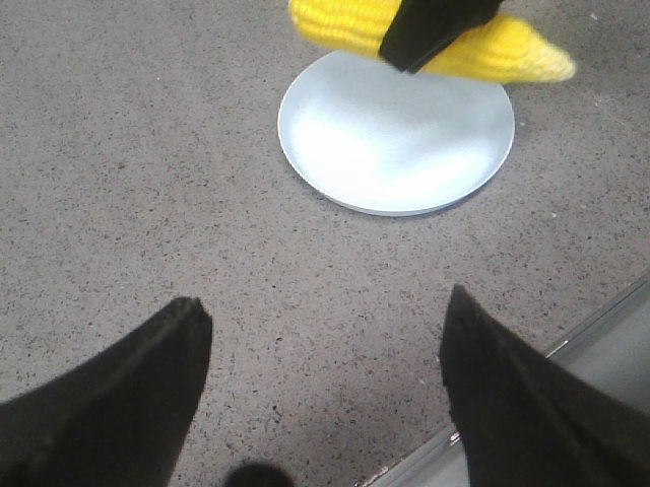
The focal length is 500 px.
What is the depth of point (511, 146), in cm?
39.2
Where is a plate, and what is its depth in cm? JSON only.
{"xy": [391, 142], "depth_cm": 39.7}
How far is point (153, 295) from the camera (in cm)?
34.2
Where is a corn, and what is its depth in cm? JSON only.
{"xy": [502, 51], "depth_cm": 29.3}
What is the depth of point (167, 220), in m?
0.375
